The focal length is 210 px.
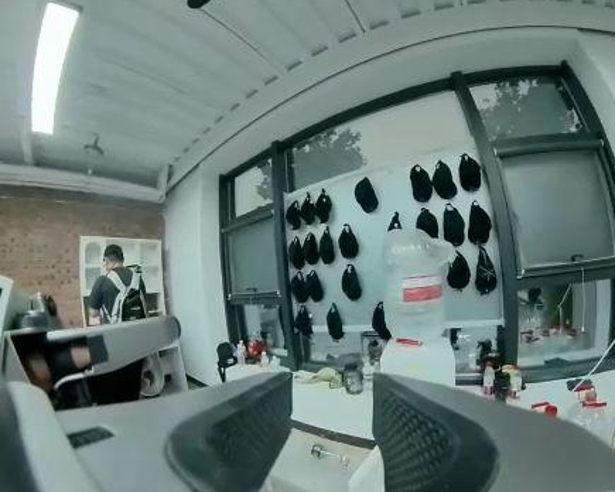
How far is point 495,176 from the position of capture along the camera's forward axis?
96.8 centimetres

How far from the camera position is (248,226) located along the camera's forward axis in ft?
7.254

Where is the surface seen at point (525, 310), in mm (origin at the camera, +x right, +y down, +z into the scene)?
(1298, 357, 855)

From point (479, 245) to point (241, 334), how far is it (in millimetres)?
2439

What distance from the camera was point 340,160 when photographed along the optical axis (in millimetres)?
1728

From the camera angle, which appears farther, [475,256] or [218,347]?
[218,347]

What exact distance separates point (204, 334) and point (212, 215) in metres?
1.311

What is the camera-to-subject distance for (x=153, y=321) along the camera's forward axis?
14.4cm

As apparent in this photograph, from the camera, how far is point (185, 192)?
2.583 metres

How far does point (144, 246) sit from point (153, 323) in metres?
3.003

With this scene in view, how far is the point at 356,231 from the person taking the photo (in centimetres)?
157.2

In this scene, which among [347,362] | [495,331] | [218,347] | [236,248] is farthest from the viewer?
[236,248]

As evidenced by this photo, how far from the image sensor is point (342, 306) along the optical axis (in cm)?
159.2

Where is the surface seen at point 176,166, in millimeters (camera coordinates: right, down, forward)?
(-1742, -1069, 2625)

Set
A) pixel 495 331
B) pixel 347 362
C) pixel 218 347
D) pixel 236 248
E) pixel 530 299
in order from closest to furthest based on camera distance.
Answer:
pixel 530 299
pixel 495 331
pixel 347 362
pixel 218 347
pixel 236 248

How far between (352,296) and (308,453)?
116.9cm

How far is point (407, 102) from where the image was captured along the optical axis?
4.653 ft

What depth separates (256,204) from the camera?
7.473 ft

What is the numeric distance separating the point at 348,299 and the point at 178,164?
8.755ft

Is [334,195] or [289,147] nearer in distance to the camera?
[334,195]

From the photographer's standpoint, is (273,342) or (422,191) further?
(273,342)

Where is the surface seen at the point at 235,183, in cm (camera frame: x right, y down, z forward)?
(-87.6, -76.4, 256.5)

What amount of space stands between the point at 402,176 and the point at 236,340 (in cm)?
230.4
